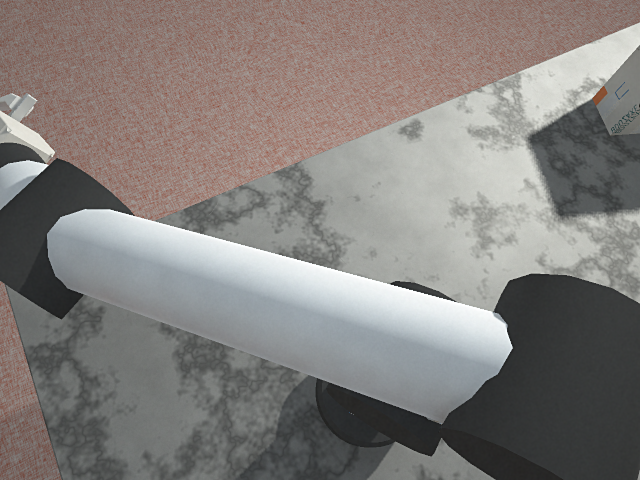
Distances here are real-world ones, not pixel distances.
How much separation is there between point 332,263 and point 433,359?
314 mm

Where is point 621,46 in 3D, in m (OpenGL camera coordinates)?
(0.468, 0.300, -0.704)

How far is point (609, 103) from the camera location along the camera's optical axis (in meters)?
0.622

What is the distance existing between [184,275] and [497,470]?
18.5 cm

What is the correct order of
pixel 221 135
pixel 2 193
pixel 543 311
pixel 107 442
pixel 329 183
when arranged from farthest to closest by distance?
pixel 221 135
pixel 329 183
pixel 107 442
pixel 2 193
pixel 543 311

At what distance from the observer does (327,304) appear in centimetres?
22.7

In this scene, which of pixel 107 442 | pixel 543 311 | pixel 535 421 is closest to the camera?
pixel 535 421

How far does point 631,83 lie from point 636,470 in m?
0.570

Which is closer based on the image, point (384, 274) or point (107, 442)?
point (107, 442)

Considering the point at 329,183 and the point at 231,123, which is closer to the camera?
the point at 329,183

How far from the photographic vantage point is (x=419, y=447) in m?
0.281

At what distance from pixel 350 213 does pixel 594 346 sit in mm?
374

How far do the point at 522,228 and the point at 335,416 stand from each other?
323 mm

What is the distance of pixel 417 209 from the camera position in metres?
0.554

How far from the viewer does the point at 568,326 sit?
19.4 cm

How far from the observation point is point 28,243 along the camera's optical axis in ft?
0.925

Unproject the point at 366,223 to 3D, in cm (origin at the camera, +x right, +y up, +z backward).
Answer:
(5.5, 2.0, -54.1)

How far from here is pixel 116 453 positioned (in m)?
0.421

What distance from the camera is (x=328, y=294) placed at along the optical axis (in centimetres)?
23.0

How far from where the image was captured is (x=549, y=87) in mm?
656

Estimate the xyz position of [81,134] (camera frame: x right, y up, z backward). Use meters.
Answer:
(-0.860, 0.381, -1.636)

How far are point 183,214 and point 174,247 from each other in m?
0.276

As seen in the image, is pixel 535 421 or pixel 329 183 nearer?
pixel 535 421
